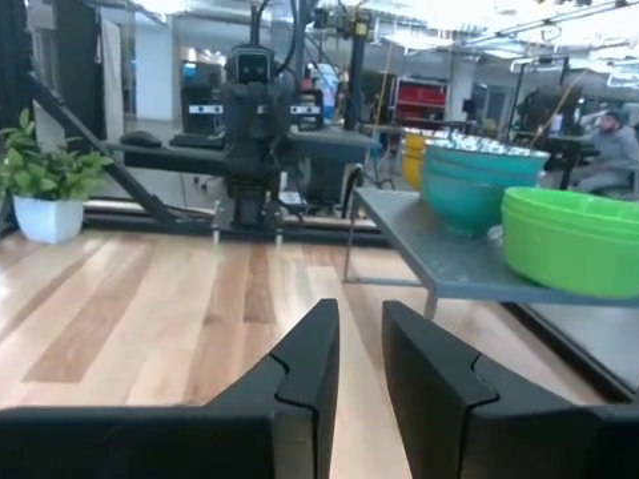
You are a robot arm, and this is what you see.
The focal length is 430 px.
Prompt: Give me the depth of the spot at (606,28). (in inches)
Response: about 155.6 in

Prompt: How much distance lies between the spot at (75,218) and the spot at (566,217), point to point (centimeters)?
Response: about 66.2 cm

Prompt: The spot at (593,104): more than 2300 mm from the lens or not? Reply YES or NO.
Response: YES

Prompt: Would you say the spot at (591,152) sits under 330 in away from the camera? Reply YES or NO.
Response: YES

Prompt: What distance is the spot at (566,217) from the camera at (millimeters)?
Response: about 286 mm

